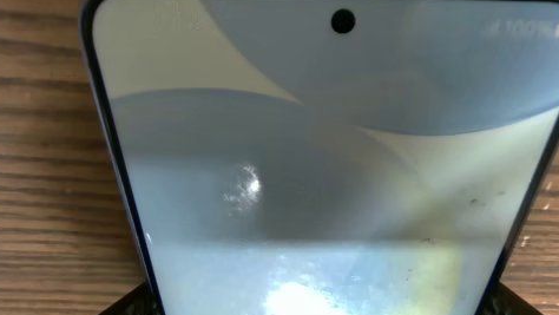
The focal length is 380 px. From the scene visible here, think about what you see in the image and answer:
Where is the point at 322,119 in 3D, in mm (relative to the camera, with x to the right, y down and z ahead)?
(7, -6, 62)

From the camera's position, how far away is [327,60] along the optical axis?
57mm

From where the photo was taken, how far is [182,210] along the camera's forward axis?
0.240 ft

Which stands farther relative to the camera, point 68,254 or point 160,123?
point 68,254

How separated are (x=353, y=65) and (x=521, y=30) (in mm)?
25

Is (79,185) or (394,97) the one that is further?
(79,185)

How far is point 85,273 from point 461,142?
0.093 meters

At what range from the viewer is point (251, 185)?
7.0 centimetres

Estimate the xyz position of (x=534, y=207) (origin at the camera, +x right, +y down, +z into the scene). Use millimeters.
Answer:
(55, 11, 78)

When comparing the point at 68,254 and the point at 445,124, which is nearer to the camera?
the point at 445,124

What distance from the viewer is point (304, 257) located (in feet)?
0.256

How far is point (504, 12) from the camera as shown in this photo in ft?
0.170

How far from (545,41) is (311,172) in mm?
41

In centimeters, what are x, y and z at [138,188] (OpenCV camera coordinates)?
(-2.5, 0.6, 7.1)

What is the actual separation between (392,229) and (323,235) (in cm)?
1.3

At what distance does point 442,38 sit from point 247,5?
2.8cm

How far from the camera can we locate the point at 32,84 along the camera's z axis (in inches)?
2.88

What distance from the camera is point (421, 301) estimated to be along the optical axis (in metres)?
0.083

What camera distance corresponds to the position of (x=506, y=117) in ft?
0.195

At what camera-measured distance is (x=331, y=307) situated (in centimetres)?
8.6

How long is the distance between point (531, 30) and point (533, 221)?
47mm
